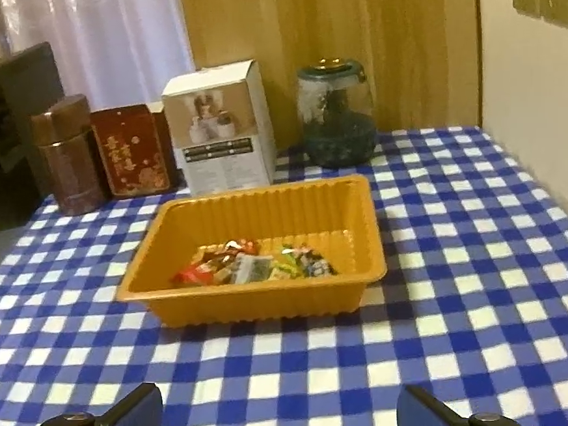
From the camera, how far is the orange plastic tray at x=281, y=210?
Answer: It's 25.0 inches away.
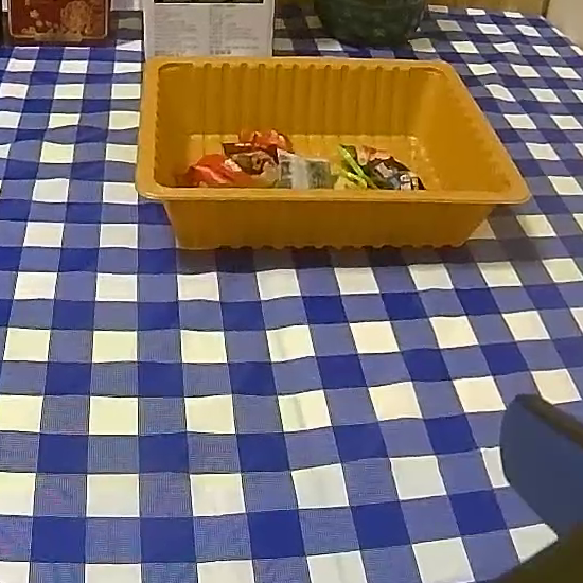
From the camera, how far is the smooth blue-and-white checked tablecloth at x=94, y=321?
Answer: It's 19.9 inches away.
